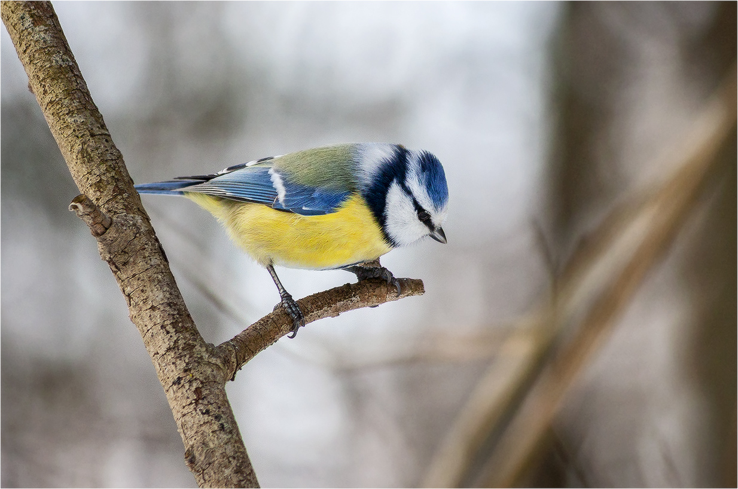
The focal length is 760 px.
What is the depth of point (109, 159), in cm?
22.1
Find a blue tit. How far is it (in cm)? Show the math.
Location: (324, 207)
Opposite edges: (136, 189), (445, 204)
Apparent size = sqrt((445 - 136)**2 + (204 - 189)**2) = 309 px
Real size ~ 10.6 cm
Depth = focal length * real size / apparent size = 760 * 10.6 / 309 = 26.1 cm
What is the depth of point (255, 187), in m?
0.271
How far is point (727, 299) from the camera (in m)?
0.344
